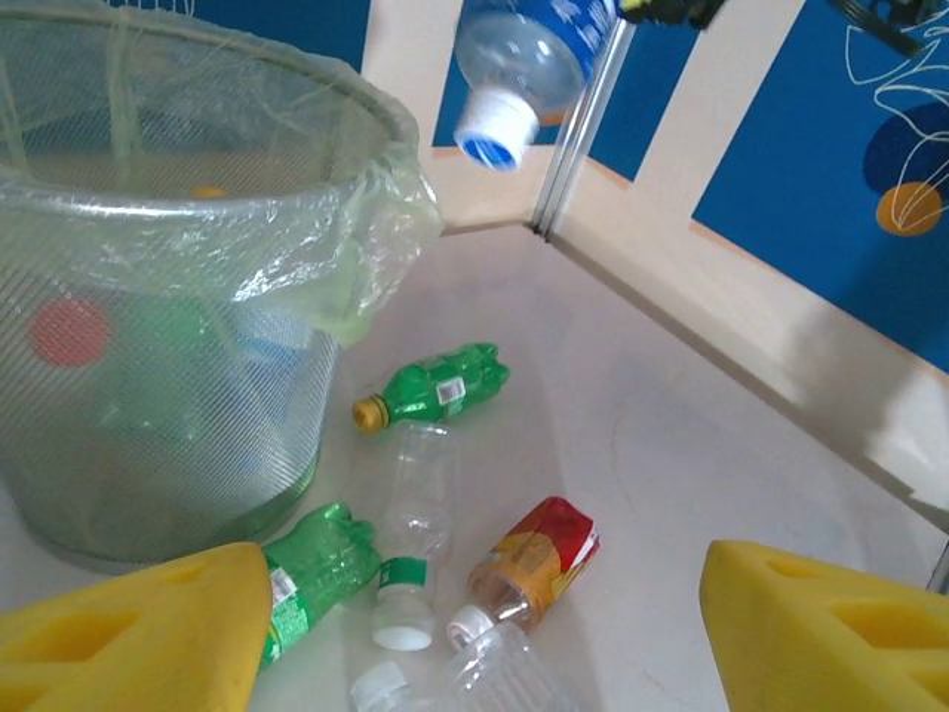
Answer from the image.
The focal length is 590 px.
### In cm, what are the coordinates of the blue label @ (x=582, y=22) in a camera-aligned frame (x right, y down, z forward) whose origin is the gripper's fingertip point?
(4.1, -16.9, 14.0)

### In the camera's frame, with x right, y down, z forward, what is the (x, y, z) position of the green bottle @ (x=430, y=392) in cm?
(-3.9, 3.3, 51.7)

